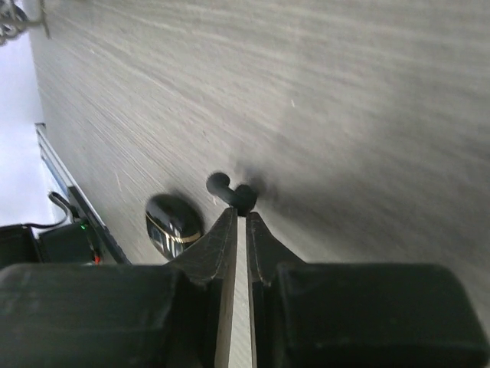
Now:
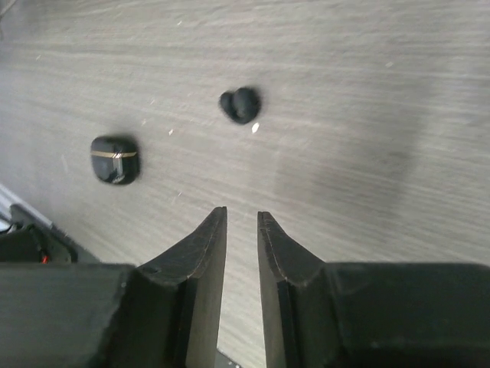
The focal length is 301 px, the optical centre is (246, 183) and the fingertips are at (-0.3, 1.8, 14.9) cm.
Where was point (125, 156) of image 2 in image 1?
[184, 242]
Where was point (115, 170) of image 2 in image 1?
[172, 253]
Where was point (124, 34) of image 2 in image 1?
[199, 75]
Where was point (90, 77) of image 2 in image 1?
[150, 106]
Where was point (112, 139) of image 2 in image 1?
[172, 207]
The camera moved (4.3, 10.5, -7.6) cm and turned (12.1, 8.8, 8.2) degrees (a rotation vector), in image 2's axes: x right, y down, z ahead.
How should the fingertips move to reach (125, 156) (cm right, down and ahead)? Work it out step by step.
In image 1: (184, 242)
Lens distortion: small
Without the rotation = (184, 242) rotated by (-12.1, -8.8, -8.2) degrees = (143, 329)
Disparity in y = 329 − 156 = 173 px
Pixels from centre = 329 − 183 = 146 px
Depth = (focal length × move down − pixels from centre × move ahead) / disparity = (301 × 10.5 − 146 × (-7.6)) / 173 = (3160.5 − (-1109.6)) / 173 = 4270.1 / 173 = 24.7 cm
Right of the camera = (x − centre x) × depth / focal length = (125 − 246) × 24.7 / 301 = -9.9 cm
Down from the camera = (y − centre y) × depth / focal length = (156 − 183) × 24.7 / 301 = -2.2 cm
From the fingertips = (right, down, depth) − fingertips = (-9.9, -2.2, 24.7) − (-0.3, 1.8, 14.9) = (-9.6, -4.0, 9.8) cm
Between the fingers? no
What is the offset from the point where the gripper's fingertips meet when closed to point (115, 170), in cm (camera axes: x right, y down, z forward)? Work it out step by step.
In image 1: (172, 253)
Lens distortion: small
Without the rotation = (172, 253) rotated by (-12.1, -8.8, -8.2) degrees = (130, 345)
Disparity in y = 345 − 170 = 175 px
Pixels from centre = 345 − 183 = 162 px
Depth = (focal length × move down − pixels from centre × move ahead) / disparity = (301 × 10.5 − 162 × (-7.6)) / 175 = (3160.5 − (-1231.2)) / 175 = 4391.7 / 175 = 25.1 cm
Right of the camera = (x − centre x) × depth / focal length = (115 − 246) × 25.1 / 301 = -10.9 cm
Down from the camera = (y − centre y) × depth / focal length = (170 − 183) × 25.1 / 301 = -1.1 cm
From the fingertips = (right, down, depth) − fingertips = (-10.9, -1.1, 25.1) − (-0.3, 1.8, 14.9) = (-10.6, -2.9, 10.2) cm
Between the fingers? no
